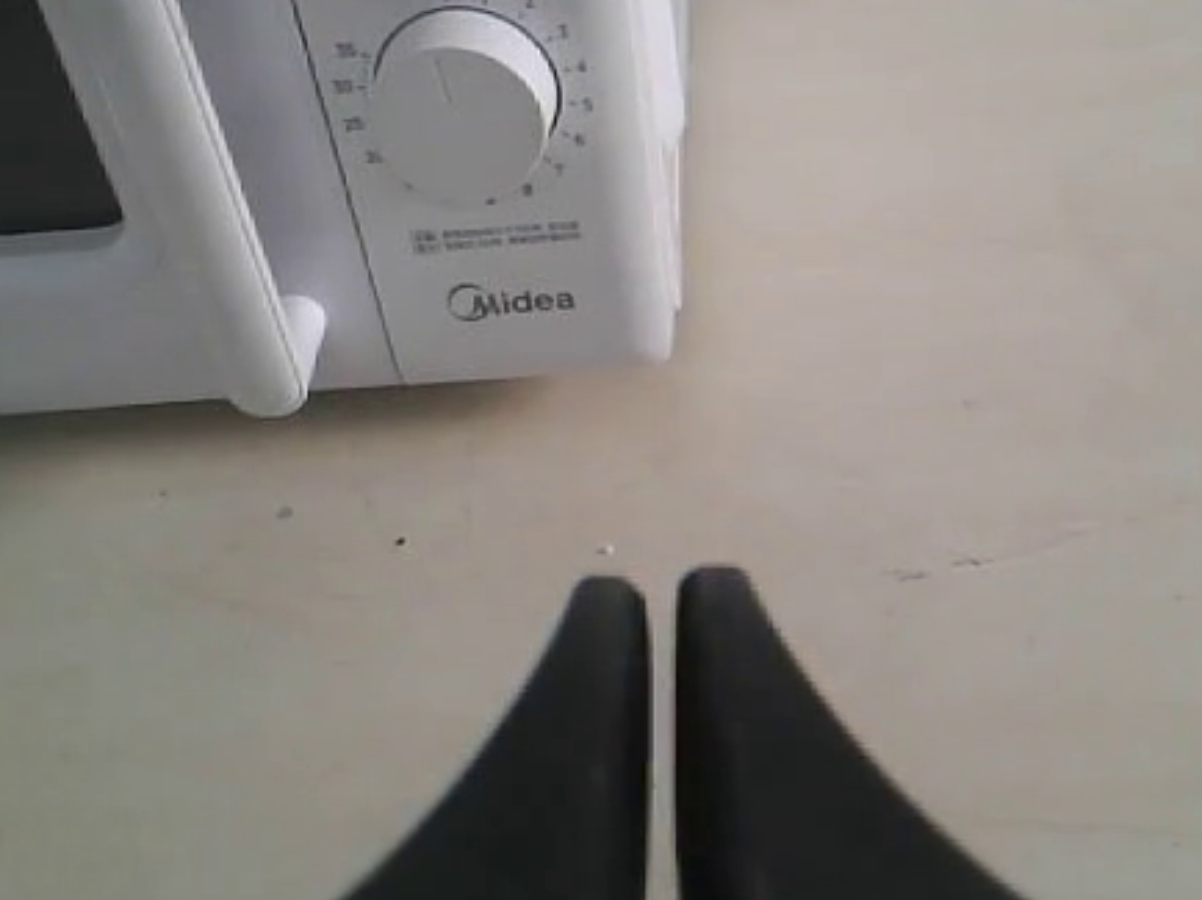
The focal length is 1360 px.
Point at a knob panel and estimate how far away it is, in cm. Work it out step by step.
Location: (458, 103)
Edges: (466, 9), (466, 203)
Size in the image = 203 - 9 = 194 px
Physical size ~ 4.9 cm
Depth = focal length * physical size / size in the image = 1360 * 4.9 / 194 = 34.4 cm
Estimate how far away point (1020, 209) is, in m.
0.476
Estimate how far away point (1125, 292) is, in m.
0.432
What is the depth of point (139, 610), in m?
0.369
